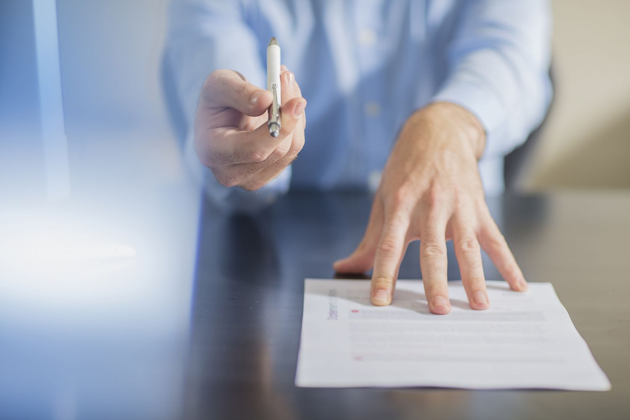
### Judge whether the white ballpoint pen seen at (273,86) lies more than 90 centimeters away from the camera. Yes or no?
no

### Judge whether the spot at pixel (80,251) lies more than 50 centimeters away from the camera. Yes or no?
yes

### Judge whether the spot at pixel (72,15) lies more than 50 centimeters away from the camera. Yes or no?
yes

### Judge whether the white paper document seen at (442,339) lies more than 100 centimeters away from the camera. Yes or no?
no

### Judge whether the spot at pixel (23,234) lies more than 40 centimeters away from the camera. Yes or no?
yes

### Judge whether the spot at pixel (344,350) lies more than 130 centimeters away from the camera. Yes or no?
no

